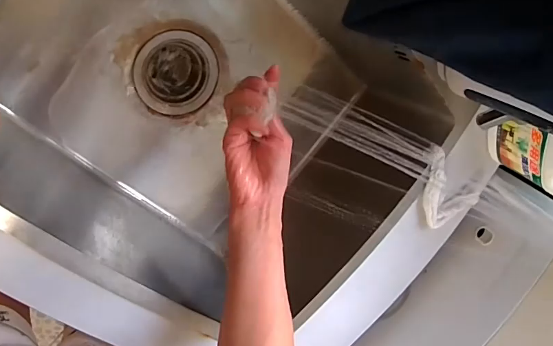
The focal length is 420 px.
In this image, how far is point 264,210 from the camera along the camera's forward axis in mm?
404

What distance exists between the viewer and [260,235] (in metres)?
0.401

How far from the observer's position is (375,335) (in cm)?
61.7

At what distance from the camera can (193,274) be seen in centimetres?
52.4

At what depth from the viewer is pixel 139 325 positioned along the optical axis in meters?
0.417

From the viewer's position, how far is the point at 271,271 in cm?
39.8
